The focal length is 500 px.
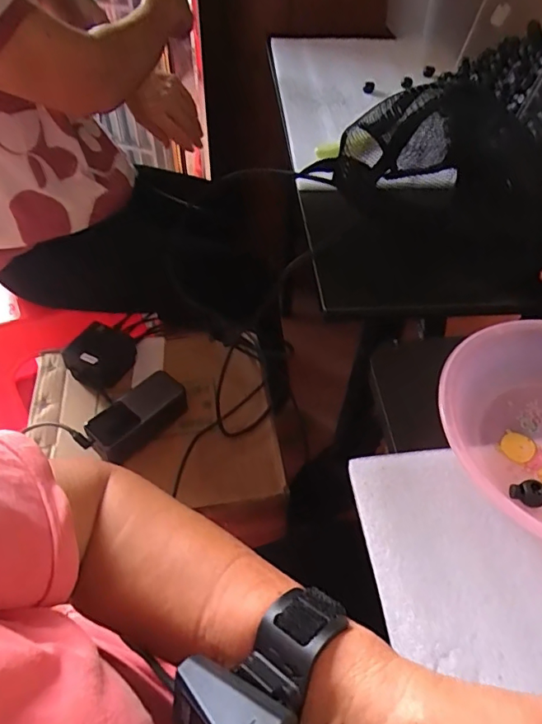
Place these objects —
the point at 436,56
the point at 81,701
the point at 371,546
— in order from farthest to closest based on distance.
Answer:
1. the point at 436,56
2. the point at 371,546
3. the point at 81,701

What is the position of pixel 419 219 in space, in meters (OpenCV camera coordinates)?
(0.151, -0.144, 0.509)

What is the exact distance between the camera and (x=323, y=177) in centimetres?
53.1

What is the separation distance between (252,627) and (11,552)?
0.410 ft

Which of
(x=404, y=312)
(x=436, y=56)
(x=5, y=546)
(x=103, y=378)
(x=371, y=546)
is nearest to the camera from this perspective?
(x=5, y=546)

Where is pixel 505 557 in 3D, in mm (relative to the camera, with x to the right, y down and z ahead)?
(146, 121, 312)

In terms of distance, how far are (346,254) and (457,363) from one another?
0.670 feet

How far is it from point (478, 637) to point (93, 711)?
204mm

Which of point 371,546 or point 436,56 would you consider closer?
point 371,546

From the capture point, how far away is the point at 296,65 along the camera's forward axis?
34.99 inches

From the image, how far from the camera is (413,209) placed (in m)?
0.507

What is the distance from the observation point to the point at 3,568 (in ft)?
0.748

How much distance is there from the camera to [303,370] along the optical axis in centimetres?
151.0

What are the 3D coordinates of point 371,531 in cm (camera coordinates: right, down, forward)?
(6.4, 10.8, 32.0)

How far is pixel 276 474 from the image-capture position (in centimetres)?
64.0

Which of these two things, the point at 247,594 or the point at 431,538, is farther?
the point at 431,538

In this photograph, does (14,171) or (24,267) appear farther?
(24,267)

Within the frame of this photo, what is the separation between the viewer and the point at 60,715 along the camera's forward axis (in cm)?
19.3

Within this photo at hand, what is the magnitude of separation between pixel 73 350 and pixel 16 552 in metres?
0.512

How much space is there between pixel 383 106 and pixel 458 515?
377 millimetres

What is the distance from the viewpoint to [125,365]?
73.7 cm

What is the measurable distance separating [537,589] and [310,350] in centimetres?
120.1

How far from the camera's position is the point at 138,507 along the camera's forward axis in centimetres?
31.8
